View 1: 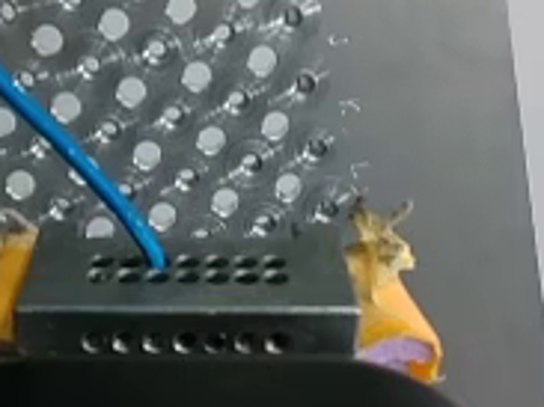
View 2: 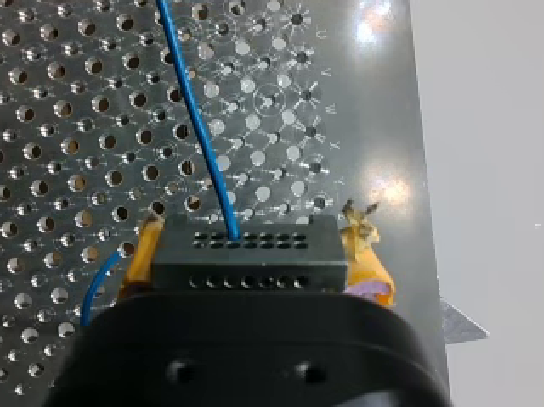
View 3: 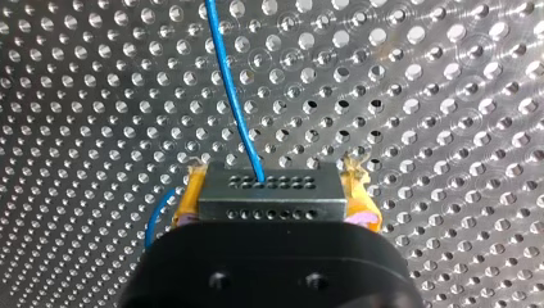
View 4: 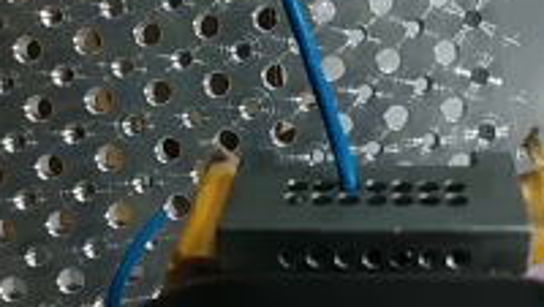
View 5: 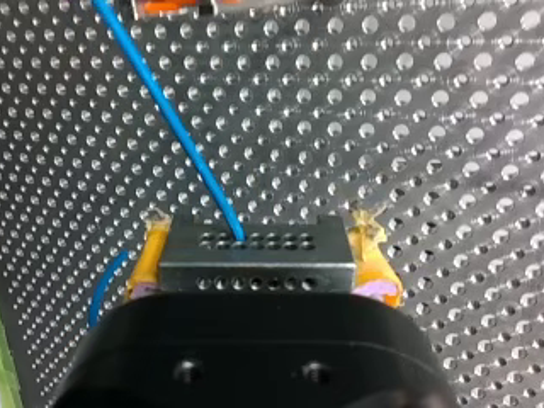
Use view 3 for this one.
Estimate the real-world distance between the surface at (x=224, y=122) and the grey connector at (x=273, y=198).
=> I'd say 16.9 cm.
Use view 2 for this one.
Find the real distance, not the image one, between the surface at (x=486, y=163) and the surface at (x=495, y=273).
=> About 7.0 cm.
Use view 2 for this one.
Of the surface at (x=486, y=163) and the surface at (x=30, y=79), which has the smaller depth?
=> The nearer one is the surface at (x=30, y=79).
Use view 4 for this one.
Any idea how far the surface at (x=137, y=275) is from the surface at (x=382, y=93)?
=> My estimate is 11.2 cm.
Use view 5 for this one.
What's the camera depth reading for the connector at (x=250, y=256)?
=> 10.9 cm from the camera.
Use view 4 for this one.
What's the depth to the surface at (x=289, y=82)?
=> The camera is 29.8 cm from the surface at (x=289, y=82).
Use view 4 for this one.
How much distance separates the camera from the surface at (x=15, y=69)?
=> Roughly 30.1 cm from the viewpoint.
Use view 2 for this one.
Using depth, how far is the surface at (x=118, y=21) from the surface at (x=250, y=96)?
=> I'd say 8.2 cm.
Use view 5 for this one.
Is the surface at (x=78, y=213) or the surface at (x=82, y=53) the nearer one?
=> Should be the surface at (x=82, y=53).
